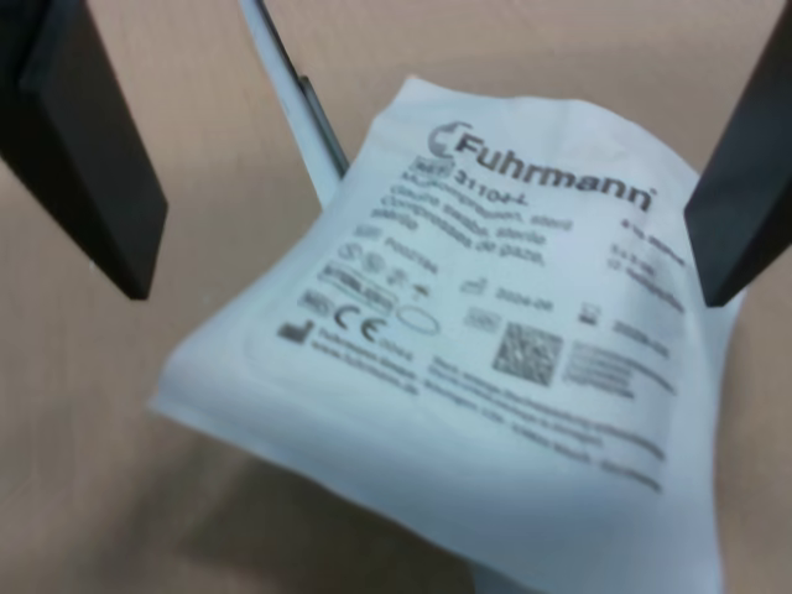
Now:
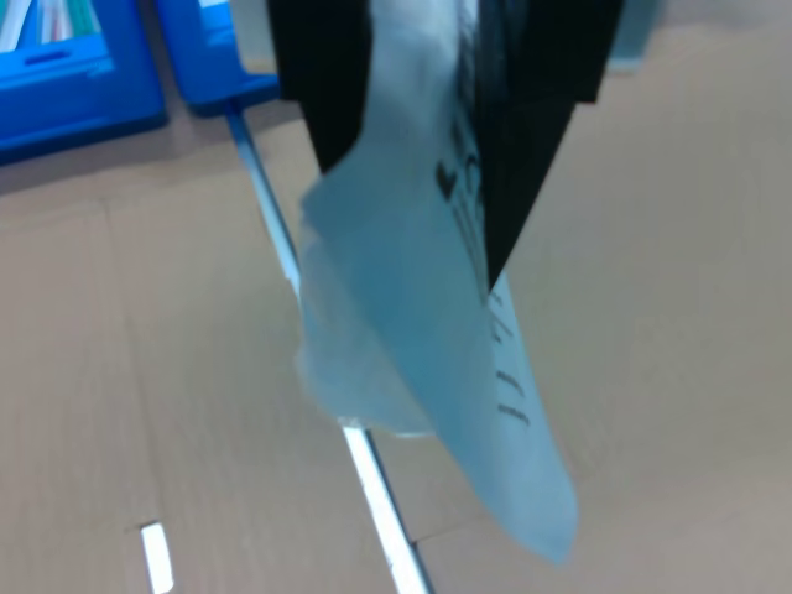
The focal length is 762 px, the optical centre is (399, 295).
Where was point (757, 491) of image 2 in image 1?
out of view
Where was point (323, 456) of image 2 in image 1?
[257, 179]
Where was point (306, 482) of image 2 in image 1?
[220, 208]
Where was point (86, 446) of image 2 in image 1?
out of view
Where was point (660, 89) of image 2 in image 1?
out of view
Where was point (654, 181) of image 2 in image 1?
out of view
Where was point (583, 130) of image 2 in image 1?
out of view
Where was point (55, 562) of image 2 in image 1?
out of view
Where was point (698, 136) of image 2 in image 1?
out of view
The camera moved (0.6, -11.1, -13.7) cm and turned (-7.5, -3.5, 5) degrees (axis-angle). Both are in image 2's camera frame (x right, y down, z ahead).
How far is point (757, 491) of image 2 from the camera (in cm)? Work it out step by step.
Same point in image 1: out of view, so can't triangulate
Depth ≈ 29.9 cm
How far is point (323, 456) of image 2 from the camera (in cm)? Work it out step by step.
Same point in image 1: (257, 179)
Lens distortion: small
Corrected for the turn = (257, 179) rotated by (7.5, 3.5, -5) degrees = (287, 87)
Shift in y = 87 − 456 = -369 px
Pixels from centre = 87 − 295 = -208 px
Depth = (focal length × move down − pixels from centre × move ahead) / shift = (762 × (-11.1) − (-208) × (-13.7)) / (-369) = (-8458.2 − 2849.6) / (-369) = -11307.8 / (-369) = 30.6 cm
